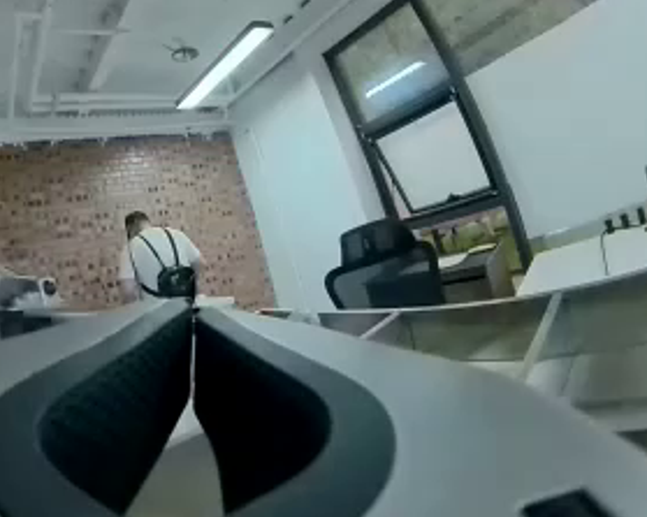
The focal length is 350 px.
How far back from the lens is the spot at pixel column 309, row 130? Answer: 110.9 inches
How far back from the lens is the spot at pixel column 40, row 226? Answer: 93.4 inches
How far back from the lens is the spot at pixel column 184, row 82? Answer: 107.1 inches
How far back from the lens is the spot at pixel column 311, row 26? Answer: 91.6 inches
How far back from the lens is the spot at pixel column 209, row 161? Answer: 135.5 inches
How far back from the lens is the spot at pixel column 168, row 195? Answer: 123.5 inches
